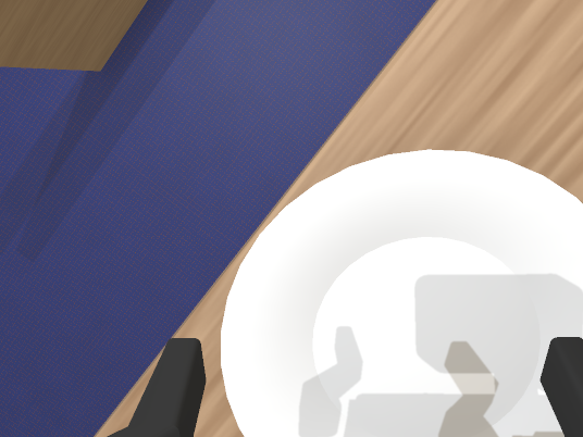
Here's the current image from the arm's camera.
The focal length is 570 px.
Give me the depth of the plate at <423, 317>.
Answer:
0.241m
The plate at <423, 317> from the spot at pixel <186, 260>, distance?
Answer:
0.850m
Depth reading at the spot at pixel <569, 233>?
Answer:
0.216m
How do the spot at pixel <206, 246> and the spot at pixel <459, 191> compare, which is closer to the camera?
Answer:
The spot at pixel <459, 191>
